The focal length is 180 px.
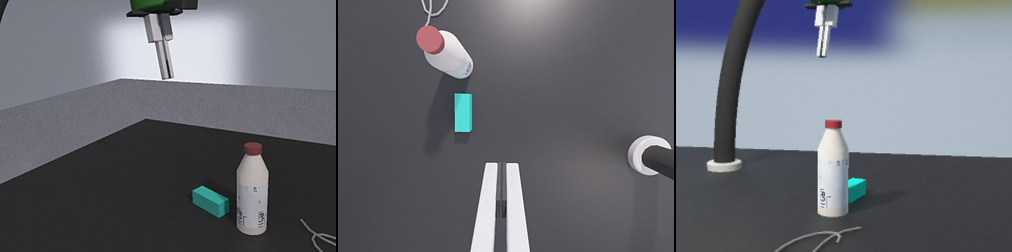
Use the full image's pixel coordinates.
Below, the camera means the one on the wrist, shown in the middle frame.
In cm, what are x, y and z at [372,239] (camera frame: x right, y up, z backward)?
(-32.5, -27.5, -43.2)

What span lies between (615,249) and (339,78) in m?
0.76

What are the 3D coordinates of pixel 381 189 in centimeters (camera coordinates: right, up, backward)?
(-29.0, -14.7, -41.4)

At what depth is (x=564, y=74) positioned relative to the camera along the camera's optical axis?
0.39 metres

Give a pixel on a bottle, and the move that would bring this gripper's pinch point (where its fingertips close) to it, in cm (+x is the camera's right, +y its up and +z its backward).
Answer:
(444, 52), offset (-7.9, 12.7, -12.3)

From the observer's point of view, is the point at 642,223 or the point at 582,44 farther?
the point at 642,223

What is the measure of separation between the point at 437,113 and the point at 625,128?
43.0 cm

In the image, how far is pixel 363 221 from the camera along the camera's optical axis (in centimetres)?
42.4

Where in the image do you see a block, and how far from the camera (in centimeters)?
[463, 112], 36.4 centimeters

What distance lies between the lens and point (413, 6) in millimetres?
360

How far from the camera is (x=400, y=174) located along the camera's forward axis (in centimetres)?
41.0

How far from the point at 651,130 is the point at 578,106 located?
0.18 m

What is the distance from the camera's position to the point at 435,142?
0.40 metres

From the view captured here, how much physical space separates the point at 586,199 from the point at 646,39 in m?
0.39

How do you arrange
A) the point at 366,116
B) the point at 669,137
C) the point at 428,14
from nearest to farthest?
the point at 428,14, the point at 366,116, the point at 669,137

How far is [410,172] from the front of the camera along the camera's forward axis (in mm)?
411

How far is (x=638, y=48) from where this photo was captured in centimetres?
38.6

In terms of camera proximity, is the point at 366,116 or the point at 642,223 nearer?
the point at 366,116

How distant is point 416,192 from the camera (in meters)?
0.42
